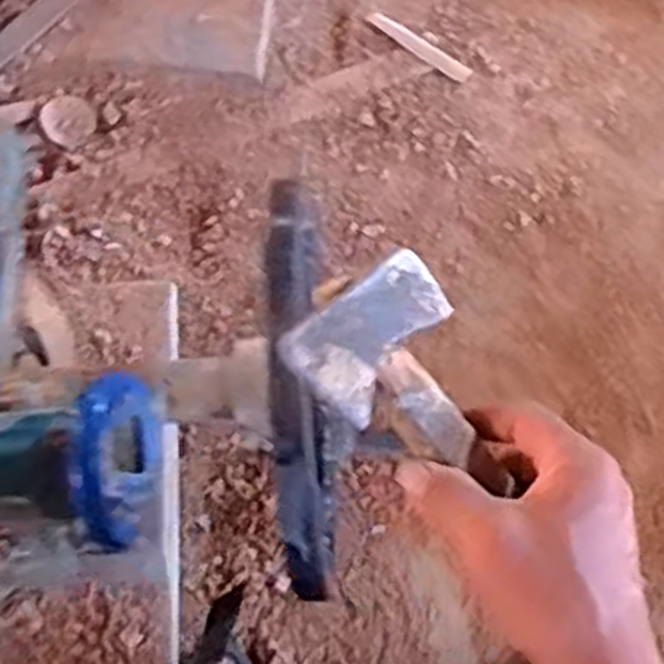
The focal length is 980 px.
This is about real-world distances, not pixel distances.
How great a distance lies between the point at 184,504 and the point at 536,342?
0.584 metres

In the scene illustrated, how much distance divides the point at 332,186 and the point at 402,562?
1.968 ft

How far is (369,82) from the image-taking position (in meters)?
1.620

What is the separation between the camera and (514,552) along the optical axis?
0.420 m

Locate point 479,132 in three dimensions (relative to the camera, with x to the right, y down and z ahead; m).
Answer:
(0.244, -0.331, 1.600)

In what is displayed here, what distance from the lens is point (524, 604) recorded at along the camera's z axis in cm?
41.1

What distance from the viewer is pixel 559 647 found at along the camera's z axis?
0.400m

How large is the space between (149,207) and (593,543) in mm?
1255

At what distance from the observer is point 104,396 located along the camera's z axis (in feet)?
1.761

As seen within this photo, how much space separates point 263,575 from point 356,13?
0.920 meters

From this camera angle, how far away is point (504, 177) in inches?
62.04

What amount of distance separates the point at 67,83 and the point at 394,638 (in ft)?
3.332

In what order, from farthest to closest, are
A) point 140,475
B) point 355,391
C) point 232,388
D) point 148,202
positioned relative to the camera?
point 148,202, point 232,388, point 140,475, point 355,391

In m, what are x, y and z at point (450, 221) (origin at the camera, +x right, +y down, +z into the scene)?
(0.191, -0.179, 1.566)

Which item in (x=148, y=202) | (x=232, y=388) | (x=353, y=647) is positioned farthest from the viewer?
(x=148, y=202)

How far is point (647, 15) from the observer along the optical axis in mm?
1647

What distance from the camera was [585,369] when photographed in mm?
1504

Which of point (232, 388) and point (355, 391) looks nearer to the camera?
point (355, 391)

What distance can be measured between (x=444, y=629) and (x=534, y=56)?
0.936m

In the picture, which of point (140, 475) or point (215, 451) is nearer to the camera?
point (140, 475)

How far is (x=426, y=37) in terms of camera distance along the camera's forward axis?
1.632 metres

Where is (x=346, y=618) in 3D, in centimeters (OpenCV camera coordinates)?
(2.2, 40.3, 142.8)
